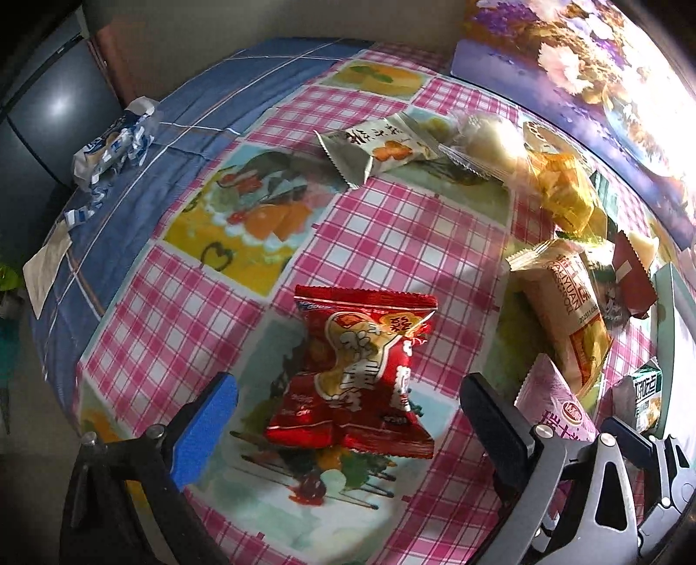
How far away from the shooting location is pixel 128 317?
0.503 feet

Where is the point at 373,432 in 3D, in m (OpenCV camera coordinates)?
(0.011, 0.053, 0.096)

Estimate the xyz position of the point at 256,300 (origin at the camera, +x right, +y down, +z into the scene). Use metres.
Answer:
(-0.054, 0.001, 0.155)

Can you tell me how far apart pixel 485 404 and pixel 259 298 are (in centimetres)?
13.2

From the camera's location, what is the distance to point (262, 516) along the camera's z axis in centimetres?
10.7

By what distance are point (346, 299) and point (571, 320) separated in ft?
0.417

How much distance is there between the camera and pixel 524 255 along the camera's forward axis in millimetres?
132

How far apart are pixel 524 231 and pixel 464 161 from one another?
71mm

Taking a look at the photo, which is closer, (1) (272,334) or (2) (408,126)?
(1) (272,334)

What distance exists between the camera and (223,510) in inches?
4.21

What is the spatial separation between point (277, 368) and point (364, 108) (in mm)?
254

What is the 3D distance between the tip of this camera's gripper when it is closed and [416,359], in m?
0.040

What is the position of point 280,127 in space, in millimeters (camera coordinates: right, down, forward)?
(-64, -165, 215)

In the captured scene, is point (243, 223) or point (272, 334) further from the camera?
point (243, 223)

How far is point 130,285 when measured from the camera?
6.41 inches

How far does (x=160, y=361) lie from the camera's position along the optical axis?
0.142 m

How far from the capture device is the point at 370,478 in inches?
4.64

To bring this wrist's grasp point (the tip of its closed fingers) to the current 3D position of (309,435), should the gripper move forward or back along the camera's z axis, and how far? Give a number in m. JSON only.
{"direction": "back", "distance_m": 0.032}

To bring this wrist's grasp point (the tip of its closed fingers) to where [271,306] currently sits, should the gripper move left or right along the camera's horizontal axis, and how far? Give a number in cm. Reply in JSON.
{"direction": "left", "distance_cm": 4.4}

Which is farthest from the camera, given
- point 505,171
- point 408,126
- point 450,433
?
point 408,126

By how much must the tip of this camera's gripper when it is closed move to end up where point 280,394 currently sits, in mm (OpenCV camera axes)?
(-36, 18, 5)

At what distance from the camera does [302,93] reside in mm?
240

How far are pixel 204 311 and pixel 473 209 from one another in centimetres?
20.0

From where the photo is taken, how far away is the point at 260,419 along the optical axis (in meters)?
0.130

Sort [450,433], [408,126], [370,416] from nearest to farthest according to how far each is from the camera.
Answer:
1. [370,416]
2. [450,433]
3. [408,126]

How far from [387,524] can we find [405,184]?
0.224 m
